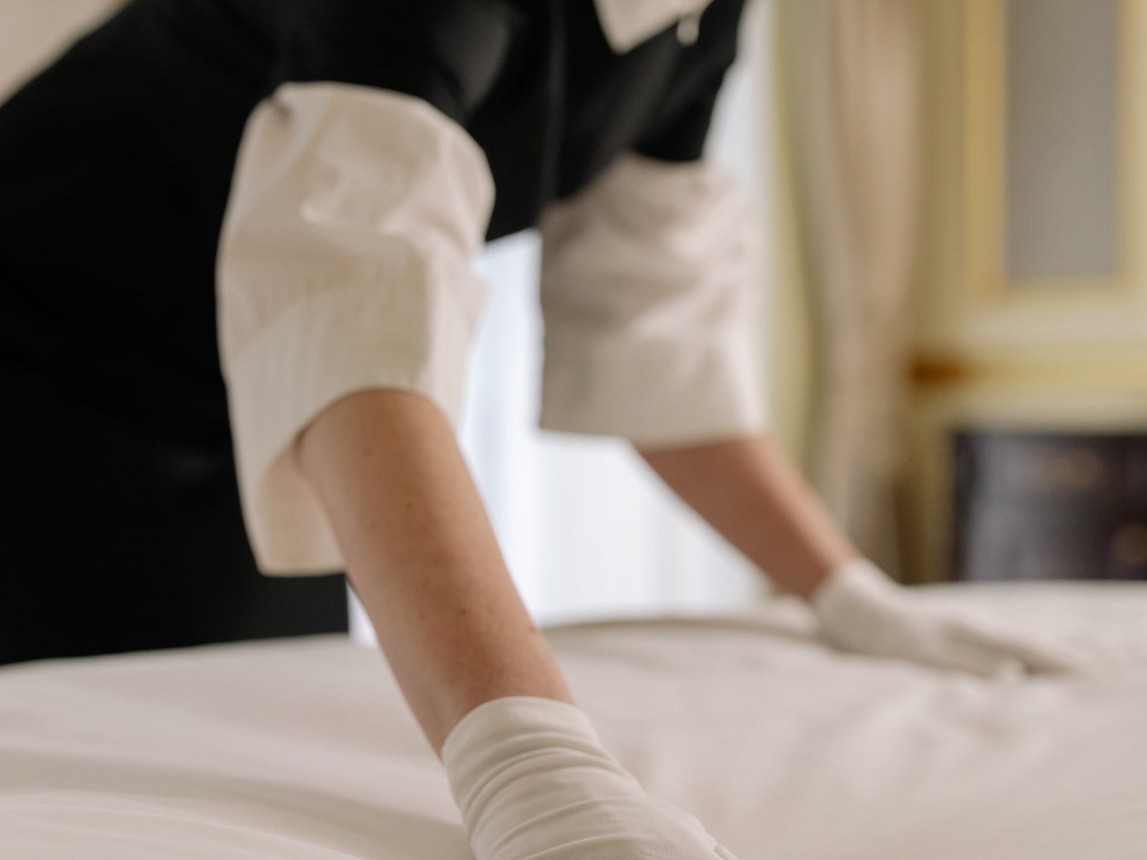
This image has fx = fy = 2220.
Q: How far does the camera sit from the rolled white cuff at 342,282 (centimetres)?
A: 122.5 centimetres
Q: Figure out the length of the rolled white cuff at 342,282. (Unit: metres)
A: 0.279 metres
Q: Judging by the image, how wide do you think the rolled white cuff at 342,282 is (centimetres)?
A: 14.9 centimetres
